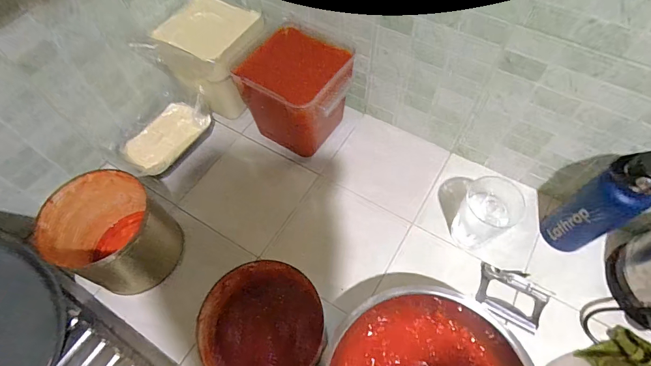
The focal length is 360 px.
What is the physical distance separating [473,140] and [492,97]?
0.377 feet

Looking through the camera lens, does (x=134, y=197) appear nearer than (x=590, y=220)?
No

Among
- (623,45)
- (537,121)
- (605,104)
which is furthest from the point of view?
(537,121)

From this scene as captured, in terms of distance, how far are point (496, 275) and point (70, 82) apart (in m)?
0.81

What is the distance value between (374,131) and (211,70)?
0.34 metres

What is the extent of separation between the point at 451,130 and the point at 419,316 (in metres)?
0.35

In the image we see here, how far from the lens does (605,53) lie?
44.9 cm

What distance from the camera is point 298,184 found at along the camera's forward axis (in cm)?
71.4

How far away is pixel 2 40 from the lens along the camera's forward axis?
0.54 meters

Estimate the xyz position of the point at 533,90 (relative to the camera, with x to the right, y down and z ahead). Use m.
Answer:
(0.308, -0.138, 0.537)

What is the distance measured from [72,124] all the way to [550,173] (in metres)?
0.88

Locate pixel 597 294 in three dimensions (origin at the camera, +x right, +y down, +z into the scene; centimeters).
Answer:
(44.6, 18.3, 59.5)

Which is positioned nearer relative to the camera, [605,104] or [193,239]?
[605,104]

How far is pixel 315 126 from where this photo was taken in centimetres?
63.9

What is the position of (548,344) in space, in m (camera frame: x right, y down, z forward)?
(0.341, 0.247, 0.554)

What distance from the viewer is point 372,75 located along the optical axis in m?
0.70

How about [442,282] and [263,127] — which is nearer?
[442,282]

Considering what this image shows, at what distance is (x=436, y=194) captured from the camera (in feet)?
2.27

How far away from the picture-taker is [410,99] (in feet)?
2.26

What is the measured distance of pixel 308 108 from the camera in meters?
0.61

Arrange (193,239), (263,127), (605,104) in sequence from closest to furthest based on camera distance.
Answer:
1. (605,104)
2. (193,239)
3. (263,127)

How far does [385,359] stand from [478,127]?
1.382 feet

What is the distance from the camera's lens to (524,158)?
0.65m
